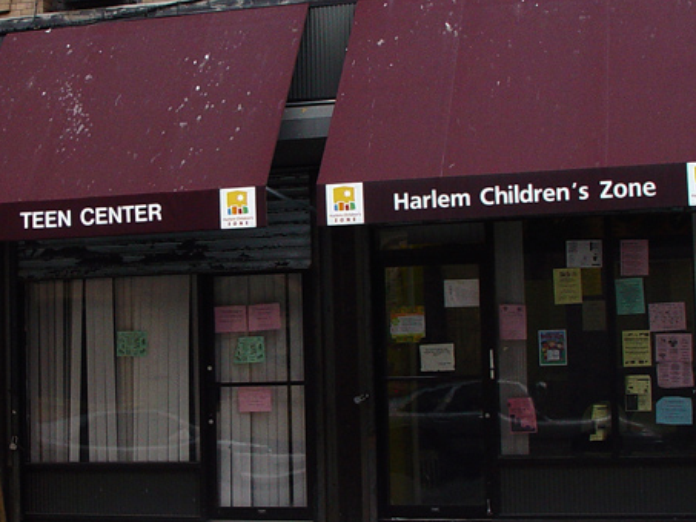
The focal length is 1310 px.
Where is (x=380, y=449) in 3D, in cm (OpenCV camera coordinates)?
(27, 158, 1115)

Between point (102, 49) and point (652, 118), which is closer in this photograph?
point (652, 118)

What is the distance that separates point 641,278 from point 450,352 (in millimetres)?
1648

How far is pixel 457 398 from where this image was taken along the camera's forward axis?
437 inches

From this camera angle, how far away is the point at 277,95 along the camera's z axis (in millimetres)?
10321

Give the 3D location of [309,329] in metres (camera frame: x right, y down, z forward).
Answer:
(-0.33, 0.59, 11.31)

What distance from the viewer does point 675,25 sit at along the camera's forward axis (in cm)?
1014

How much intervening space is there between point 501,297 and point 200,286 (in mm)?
2613

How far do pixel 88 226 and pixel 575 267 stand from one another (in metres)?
4.01

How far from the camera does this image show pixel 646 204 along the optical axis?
9077mm

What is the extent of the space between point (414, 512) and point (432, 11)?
13.6ft

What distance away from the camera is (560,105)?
9722 millimetres

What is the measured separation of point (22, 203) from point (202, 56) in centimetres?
202

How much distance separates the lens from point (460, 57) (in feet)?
33.7

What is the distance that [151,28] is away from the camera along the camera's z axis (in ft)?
36.9

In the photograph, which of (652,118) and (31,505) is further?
(31,505)

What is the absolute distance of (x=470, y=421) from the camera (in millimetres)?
11073

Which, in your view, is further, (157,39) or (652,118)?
(157,39)

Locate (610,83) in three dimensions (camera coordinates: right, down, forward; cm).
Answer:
(191, -130, 979)

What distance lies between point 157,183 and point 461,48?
8.56 feet

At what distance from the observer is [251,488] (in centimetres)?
1145
